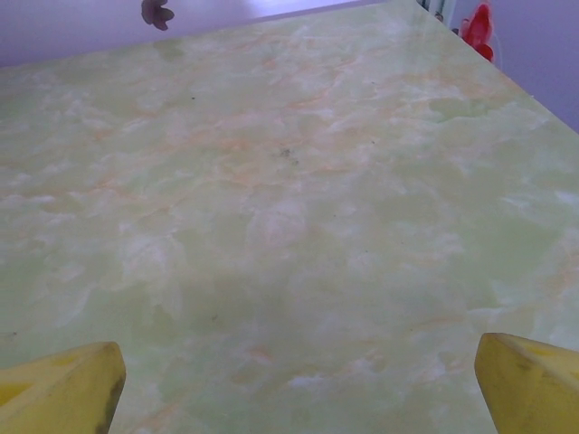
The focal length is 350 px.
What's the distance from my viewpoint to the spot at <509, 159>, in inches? 8.6 in
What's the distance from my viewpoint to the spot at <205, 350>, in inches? 6.1 in
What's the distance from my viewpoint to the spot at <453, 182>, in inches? 8.2 in
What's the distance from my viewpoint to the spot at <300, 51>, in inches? 12.9 in
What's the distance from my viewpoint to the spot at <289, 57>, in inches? 12.7 in
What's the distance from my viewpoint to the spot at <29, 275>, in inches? 7.4 in
